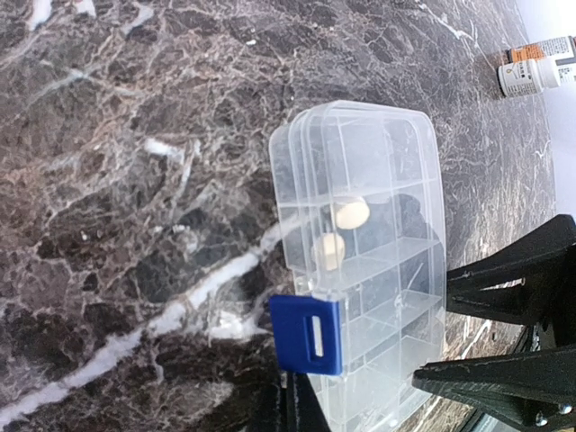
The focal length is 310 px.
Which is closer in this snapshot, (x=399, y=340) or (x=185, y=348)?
(x=185, y=348)

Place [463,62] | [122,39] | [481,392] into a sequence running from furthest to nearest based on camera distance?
[463,62] → [481,392] → [122,39]

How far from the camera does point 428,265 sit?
0.358 ft

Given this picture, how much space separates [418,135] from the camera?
4.05 inches

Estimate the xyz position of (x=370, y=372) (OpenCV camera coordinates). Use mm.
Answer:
(31, 54, 96)

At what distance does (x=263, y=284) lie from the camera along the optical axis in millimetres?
93

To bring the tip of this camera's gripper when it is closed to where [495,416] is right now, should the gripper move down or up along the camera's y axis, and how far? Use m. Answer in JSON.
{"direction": "down", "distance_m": 0.035}

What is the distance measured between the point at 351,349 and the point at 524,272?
3.34 inches

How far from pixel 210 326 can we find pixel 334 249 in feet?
0.137

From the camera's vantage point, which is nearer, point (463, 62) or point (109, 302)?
point (109, 302)

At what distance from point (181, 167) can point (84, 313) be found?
47mm

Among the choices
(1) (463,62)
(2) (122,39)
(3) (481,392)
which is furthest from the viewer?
(1) (463,62)

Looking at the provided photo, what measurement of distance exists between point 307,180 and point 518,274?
0.339 feet

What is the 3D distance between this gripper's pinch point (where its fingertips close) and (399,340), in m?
0.044

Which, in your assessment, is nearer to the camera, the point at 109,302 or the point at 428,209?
the point at 109,302

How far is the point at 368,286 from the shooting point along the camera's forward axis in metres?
0.092

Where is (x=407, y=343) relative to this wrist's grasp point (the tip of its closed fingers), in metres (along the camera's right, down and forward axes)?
(0.047, -0.005, 0.014)

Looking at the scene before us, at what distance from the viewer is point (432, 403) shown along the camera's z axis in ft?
0.536

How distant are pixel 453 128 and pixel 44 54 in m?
0.195

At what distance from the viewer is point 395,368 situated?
0.341 ft

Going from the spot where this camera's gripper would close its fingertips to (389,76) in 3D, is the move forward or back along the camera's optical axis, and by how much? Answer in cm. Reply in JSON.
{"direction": "forward", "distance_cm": 3.4}

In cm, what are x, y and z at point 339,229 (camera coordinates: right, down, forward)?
(1.6, 0.3, 8.4)

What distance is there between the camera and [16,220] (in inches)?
2.19

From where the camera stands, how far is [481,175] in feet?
0.605

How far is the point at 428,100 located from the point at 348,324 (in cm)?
12.6

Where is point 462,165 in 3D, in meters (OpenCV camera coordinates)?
(0.112, -0.032, 0.166)

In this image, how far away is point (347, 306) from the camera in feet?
0.284
